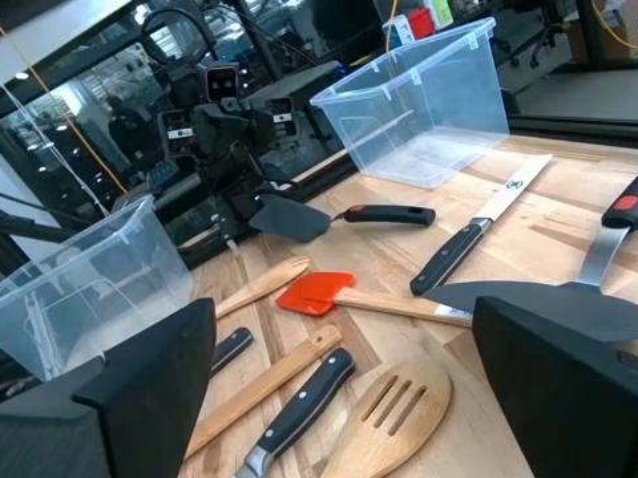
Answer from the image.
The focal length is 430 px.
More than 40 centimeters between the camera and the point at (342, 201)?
yes
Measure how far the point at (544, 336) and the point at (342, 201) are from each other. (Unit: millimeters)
Estimated: 599 millimeters.
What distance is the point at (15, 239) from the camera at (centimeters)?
I'd say 68.0 centimeters.
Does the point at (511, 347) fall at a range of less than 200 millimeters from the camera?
yes
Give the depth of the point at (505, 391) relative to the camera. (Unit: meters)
The camera is 0.093 meters from the point at (505, 391).
